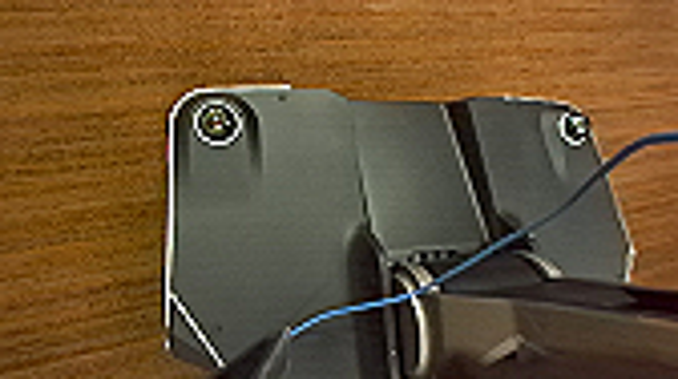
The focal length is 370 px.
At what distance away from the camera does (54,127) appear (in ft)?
2.125

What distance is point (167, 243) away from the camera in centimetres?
39.7

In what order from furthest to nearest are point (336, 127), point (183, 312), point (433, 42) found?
point (433, 42)
point (336, 127)
point (183, 312)

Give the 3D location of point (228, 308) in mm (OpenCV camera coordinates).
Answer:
(-119, 128, 394)

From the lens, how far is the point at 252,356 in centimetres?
10.1

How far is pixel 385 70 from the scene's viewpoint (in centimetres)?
83.9

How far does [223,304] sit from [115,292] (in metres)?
0.368

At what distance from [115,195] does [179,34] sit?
1.115 ft

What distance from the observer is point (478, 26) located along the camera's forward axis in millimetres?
906

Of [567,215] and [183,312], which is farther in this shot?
[567,215]

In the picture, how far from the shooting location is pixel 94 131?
2.217 ft

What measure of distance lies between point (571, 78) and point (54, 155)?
120.4cm

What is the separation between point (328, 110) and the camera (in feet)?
1.600

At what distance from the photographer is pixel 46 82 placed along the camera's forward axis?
65.1 centimetres

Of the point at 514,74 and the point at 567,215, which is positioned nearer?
the point at 567,215

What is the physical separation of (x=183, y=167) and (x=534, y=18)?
96.6 centimetres

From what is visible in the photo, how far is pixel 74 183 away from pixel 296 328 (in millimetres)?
543

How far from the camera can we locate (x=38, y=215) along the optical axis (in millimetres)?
633

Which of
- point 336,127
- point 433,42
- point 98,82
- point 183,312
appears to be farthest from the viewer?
point 433,42

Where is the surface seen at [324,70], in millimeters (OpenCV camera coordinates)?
(-31, -264, 809)

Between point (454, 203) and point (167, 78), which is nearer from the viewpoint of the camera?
point (454, 203)

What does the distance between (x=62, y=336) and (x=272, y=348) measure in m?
0.706

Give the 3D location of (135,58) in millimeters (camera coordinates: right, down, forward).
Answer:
(-390, -252, 700)
